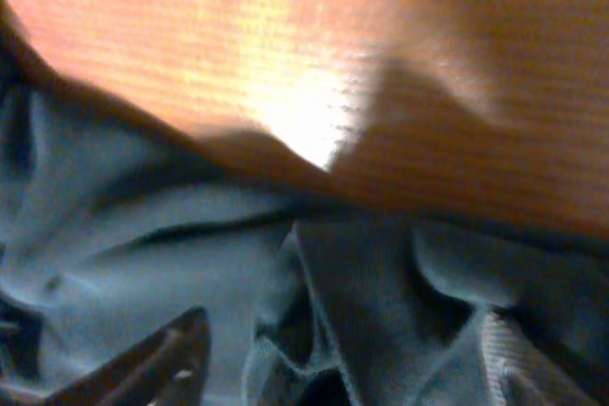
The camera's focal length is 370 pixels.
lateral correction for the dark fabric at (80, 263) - Left.
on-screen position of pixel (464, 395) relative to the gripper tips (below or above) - Below.
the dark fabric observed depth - 135 millimetres.
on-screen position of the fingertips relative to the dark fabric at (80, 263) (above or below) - Below.
